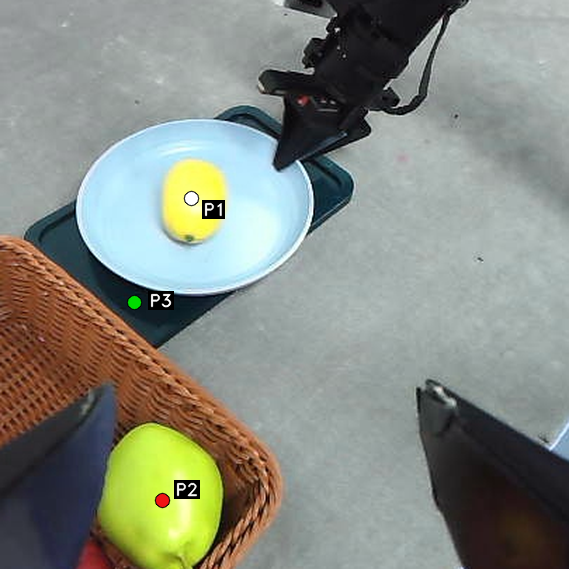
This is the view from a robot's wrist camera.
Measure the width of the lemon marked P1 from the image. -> 5.5 centimetres
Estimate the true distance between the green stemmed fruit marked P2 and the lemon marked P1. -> 25.6 centimetres
